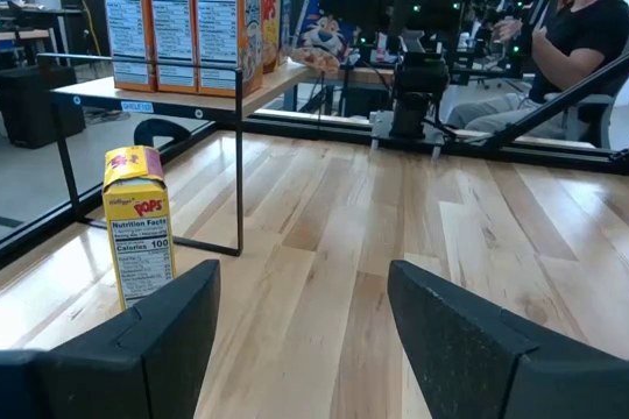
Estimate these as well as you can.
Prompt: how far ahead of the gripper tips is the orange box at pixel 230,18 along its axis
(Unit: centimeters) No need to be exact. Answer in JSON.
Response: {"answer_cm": 26}

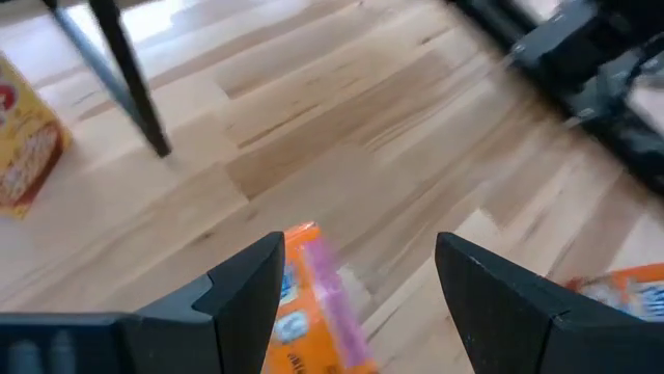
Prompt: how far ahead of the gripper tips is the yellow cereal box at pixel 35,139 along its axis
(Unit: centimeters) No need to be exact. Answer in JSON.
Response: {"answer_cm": 13}

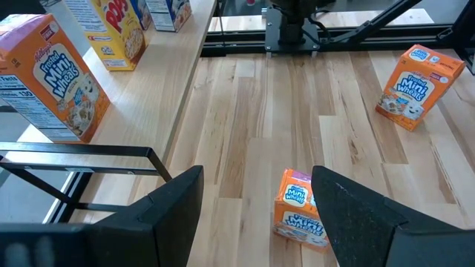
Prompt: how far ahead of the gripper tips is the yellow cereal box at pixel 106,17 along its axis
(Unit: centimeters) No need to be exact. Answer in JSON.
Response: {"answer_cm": 23}

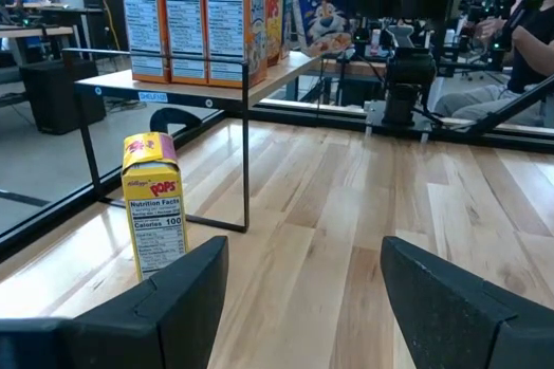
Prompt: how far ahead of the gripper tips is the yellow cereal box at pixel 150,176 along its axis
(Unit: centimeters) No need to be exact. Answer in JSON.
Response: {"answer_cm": 13}

